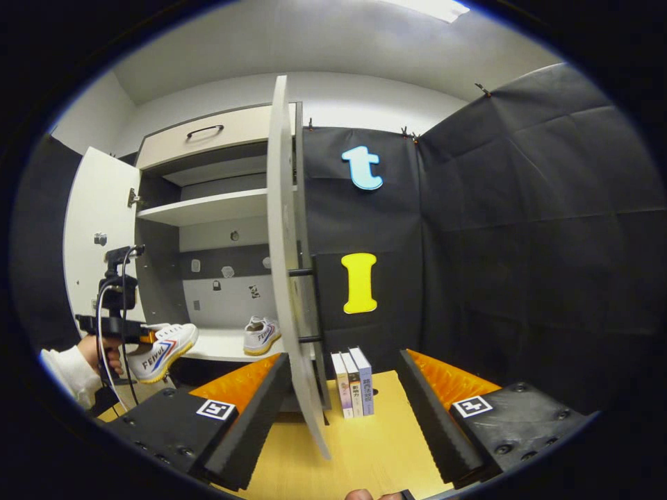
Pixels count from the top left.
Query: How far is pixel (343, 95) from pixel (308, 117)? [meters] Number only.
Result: 0.398
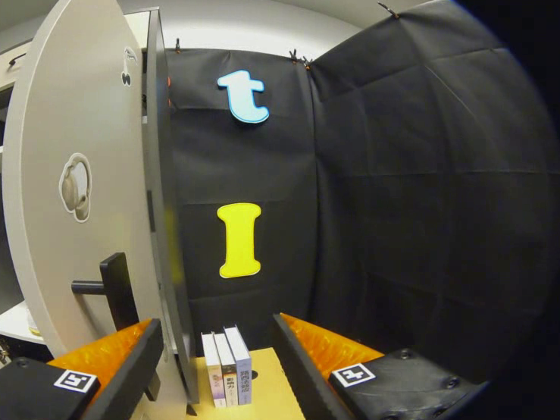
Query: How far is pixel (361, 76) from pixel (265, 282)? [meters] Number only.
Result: 1.028
